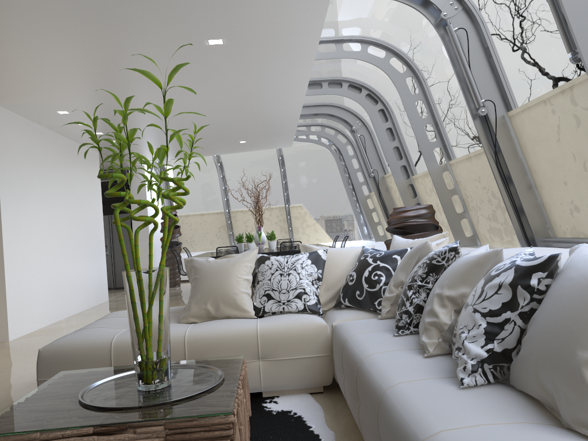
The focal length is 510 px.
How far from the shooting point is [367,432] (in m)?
2.08

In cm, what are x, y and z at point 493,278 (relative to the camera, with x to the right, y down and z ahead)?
(73, 21, 185)

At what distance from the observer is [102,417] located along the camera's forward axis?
1896mm

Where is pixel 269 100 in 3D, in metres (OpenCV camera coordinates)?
(-0.34, -1.66, 7.04)

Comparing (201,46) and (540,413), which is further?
(201,46)

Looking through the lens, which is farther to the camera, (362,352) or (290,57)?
(290,57)

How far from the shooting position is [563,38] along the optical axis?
9.77ft

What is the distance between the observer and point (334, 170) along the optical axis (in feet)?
40.1

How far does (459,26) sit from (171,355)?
3.50 m

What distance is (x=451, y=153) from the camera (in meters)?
5.89

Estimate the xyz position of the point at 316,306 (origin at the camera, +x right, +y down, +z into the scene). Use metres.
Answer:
(0.16, 0.60, 3.52)

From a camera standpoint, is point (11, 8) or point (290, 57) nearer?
point (11, 8)

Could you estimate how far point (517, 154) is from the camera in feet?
14.2

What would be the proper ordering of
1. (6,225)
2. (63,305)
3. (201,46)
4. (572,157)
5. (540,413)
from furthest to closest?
(63,305)
(6,225)
(201,46)
(572,157)
(540,413)

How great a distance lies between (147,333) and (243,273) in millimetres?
1509

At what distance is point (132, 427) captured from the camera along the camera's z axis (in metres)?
1.85

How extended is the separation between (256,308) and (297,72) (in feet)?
10.8

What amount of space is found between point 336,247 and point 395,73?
6.64 metres

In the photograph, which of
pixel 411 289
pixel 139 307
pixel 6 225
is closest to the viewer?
pixel 139 307

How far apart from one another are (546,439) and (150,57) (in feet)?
15.9

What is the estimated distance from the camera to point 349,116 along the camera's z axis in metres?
8.94

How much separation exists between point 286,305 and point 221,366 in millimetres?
1075

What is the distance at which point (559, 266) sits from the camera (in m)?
1.66
